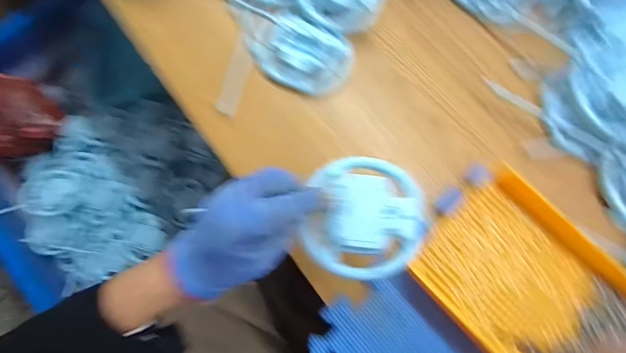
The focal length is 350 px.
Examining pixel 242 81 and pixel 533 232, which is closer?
pixel 533 232

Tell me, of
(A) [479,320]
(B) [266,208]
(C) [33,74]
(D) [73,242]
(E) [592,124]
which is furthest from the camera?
(C) [33,74]

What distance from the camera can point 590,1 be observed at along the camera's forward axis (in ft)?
1.347

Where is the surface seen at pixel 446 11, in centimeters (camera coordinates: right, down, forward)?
(17.7, -21.7, 46.2)

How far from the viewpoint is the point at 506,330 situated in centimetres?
33.9

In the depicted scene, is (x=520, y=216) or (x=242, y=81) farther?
(x=242, y=81)

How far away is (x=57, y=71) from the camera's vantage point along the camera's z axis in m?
0.978

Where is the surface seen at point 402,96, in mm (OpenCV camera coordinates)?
(108, -97, 422)

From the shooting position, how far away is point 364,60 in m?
0.421

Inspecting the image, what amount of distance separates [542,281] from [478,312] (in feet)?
0.240

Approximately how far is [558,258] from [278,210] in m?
0.292

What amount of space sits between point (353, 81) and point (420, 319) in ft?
0.894

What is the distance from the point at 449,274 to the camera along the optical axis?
0.354m

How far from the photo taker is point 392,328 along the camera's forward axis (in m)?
0.349

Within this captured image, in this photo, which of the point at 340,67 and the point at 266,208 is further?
the point at 340,67

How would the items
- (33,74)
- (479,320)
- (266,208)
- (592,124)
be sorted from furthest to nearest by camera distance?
(33,74) → (592,124) → (479,320) → (266,208)

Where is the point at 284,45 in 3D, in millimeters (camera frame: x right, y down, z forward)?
(-34, -156, 417)

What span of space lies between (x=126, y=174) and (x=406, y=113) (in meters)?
0.625

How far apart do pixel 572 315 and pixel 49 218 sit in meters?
0.882

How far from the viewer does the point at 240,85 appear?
42.8cm

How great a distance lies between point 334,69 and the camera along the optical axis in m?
0.414

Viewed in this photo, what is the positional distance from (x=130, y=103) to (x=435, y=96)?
0.792m

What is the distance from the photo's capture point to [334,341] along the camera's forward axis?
13.75 inches
